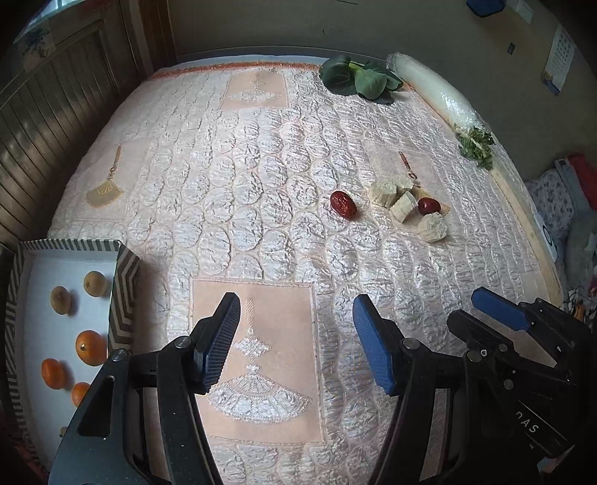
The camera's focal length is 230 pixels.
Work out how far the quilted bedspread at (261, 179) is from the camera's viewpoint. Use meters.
Somewhere near 0.224 m.

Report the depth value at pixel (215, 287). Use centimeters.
It's 17.5 cm away.

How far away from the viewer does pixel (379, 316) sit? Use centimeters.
Roughly 9.4 cm.

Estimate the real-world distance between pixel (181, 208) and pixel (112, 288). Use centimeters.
10.5 cm or so.

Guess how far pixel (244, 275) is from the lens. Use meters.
The depth is 0.180 m.

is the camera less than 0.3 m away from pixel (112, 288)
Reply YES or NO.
YES

